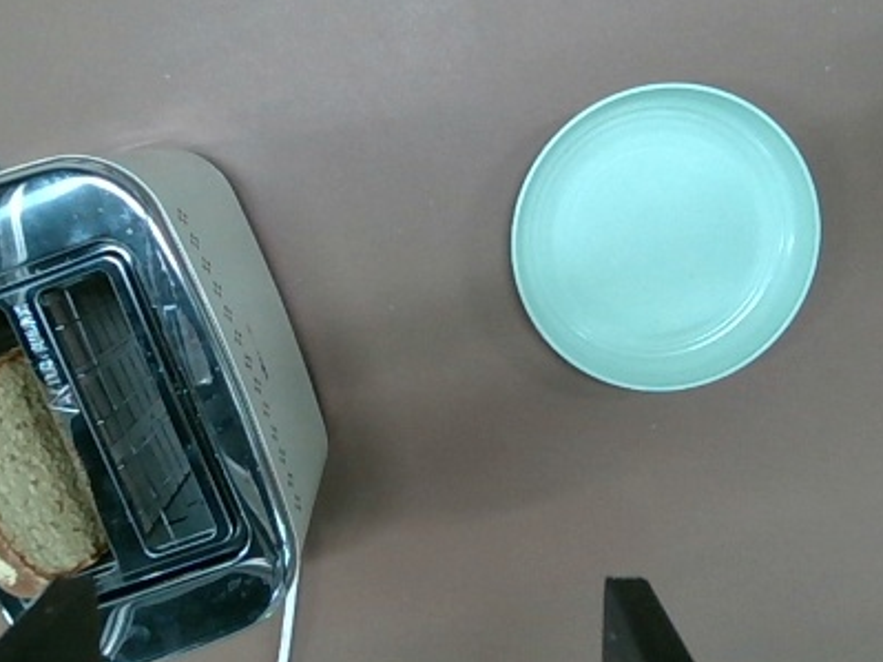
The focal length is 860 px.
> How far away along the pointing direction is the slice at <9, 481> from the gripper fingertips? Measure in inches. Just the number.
8.4
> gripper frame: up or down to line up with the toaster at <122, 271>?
up
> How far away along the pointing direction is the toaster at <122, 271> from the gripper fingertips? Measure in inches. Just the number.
9.0
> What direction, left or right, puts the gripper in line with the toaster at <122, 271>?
left
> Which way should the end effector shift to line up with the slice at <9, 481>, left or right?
left
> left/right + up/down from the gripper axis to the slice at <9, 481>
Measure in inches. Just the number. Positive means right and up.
-6.6, -2.0
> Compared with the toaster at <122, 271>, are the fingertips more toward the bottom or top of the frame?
bottom
